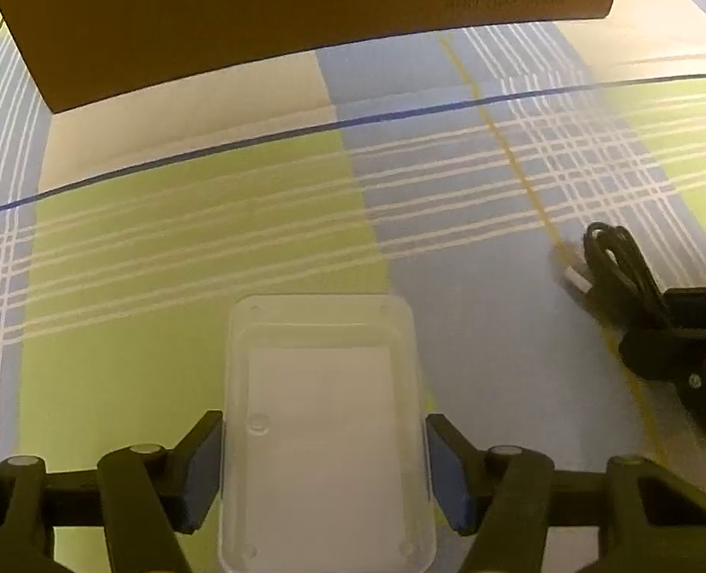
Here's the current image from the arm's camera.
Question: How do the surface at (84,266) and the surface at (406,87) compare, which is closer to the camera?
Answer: The surface at (84,266).

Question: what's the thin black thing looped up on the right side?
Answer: a bundled cable

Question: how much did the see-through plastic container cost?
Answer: can't tell its price from a photo.

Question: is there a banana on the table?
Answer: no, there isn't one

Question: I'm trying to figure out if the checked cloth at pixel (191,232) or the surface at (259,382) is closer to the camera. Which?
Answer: The surface at (259,382).

